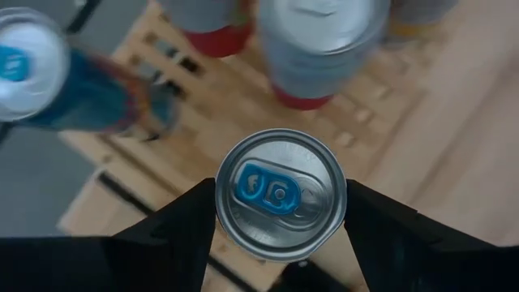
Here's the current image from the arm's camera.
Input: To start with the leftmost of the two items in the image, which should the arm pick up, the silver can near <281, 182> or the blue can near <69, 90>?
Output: The blue can.
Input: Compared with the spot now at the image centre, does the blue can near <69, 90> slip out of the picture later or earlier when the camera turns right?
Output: Earlier.
